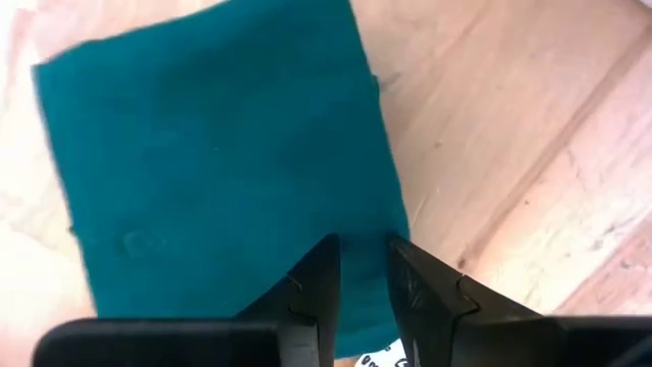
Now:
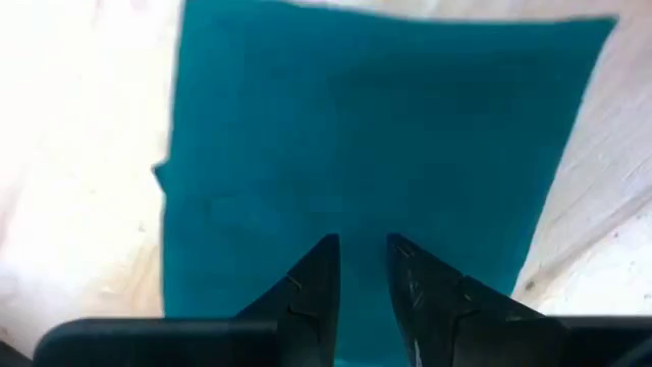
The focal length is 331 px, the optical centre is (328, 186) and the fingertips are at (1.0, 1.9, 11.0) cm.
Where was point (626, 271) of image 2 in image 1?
[544, 237]
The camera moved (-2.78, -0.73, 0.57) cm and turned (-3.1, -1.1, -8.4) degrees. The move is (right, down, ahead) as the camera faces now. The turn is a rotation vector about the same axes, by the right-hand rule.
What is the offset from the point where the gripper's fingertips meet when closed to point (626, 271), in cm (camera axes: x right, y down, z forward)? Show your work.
Match in image 1: (544, 237)
Lens distortion: small
Corrected for the turn = (544, 237) rotated by (3.1, 1.1, 8.4) degrees = (543, 251)
Shift in x = 543 - 626 = -83 px
Pixels from centre = 543 - 328 = 215 px
Depth = (focal length * move right - pixels from centre * move ahead) / shift = (331 * (-2.78) - 215 * 0.57) / (-83) = (-920.18 - 122.55) / (-83) = -1042.73 / (-83) = 12.6 cm
Right of the camera = (x - centre x) * depth / focal length = (626 - 328) * 12.6 / 331 = 11.3 cm
Down from the camera = (y - centre y) * depth / focal length = (271 - 186) * 12.6 / 331 = 3.2 cm
From the fingertips = (right, down, depth) - fingertips = (11.3, 3.2, 12.6) - (1.0, 1.9, 11.0) = (10.3, 1.3, 1.6) cm
Between the fingers? no
